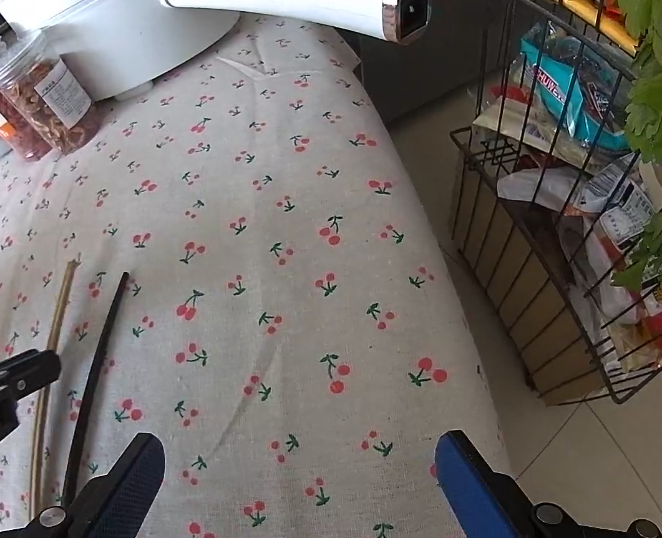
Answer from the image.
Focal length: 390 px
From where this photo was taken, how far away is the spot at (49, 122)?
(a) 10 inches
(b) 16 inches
a
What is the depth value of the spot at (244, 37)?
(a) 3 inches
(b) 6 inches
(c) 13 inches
c
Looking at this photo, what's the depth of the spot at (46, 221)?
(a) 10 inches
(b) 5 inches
a
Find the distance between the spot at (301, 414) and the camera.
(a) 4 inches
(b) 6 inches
b
